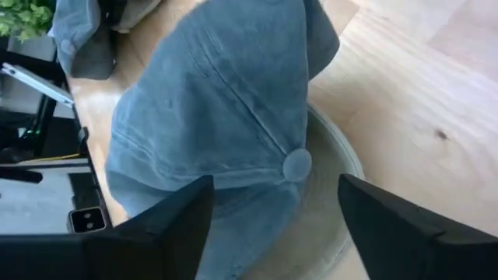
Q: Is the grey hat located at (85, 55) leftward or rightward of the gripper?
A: left
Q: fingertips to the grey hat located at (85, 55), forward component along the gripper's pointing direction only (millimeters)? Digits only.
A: 265
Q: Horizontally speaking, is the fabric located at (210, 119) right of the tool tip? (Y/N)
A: N
